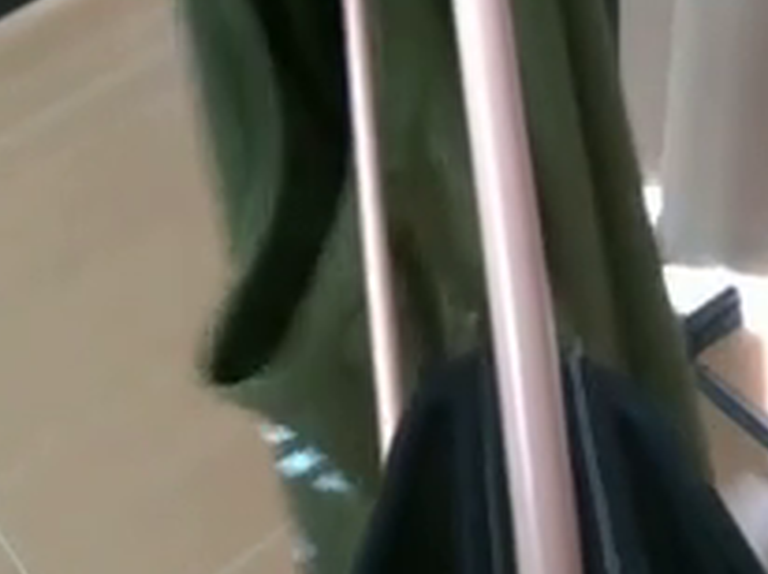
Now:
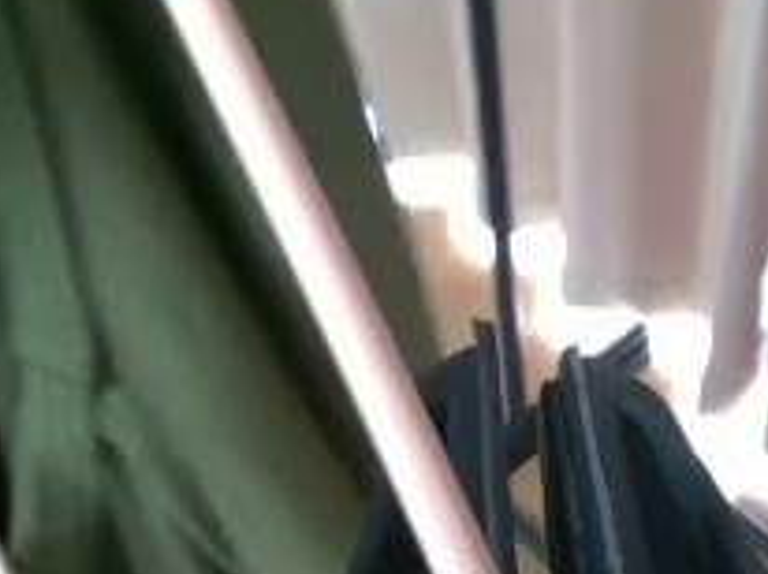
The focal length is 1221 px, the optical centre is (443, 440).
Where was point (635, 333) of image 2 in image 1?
[727, 295]
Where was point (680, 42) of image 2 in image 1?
out of view
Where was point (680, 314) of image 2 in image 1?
out of view
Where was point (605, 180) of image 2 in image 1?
[709, 138]
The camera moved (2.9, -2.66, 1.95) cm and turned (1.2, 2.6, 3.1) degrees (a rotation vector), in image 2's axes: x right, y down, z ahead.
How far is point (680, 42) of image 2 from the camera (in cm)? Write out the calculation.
Same point in image 1: out of view, so can't triangulate
Depth ~ 91.5 cm
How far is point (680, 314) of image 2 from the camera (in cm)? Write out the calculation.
Same point in image 1: out of view, so can't triangulate
Depth ~ 119.2 cm
